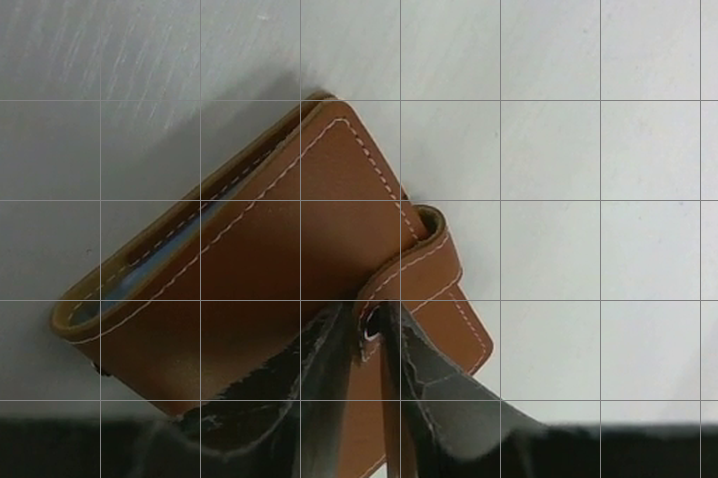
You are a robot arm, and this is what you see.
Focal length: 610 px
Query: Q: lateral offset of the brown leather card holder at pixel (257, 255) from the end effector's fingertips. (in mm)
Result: 20 millimetres left
